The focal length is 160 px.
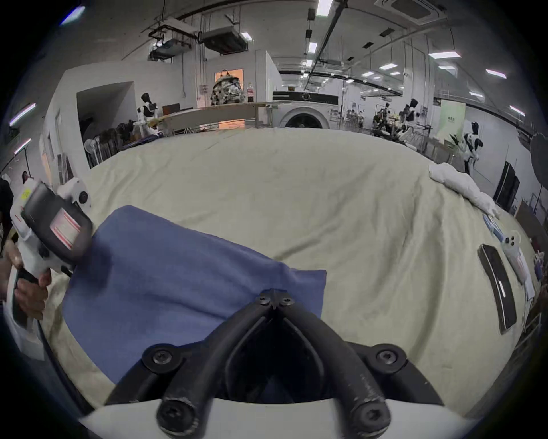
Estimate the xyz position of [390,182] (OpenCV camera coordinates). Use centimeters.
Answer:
(23.8, -7.5, 27.0)

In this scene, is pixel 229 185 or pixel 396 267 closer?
pixel 396 267

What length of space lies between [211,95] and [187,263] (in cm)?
146.3

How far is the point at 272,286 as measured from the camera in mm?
168

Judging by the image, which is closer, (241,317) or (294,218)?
(241,317)

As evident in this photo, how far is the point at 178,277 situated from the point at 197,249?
0.045m

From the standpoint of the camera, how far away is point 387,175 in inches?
11.53

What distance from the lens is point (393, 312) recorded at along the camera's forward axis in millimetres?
96

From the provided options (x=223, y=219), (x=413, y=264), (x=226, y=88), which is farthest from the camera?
(x=226, y=88)

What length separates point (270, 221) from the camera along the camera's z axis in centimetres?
19.2

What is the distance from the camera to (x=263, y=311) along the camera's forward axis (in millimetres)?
111

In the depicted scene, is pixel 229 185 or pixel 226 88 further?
pixel 226 88

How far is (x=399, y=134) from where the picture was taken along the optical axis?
2949mm

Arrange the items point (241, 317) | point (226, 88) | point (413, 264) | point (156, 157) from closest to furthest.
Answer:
point (241, 317) < point (413, 264) < point (156, 157) < point (226, 88)

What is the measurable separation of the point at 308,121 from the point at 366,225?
142.2 centimetres

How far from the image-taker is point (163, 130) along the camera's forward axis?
88.0 cm

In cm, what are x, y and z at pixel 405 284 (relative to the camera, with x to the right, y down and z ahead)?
(12.3, 6.1, 11.1)

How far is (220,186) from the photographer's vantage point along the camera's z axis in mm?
260

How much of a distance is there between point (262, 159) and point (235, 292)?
28.7cm

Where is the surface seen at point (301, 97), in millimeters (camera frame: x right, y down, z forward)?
(233, -1032, 1110)

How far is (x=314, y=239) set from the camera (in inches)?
6.64

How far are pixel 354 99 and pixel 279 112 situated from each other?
6972 millimetres

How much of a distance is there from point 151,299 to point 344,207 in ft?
0.936
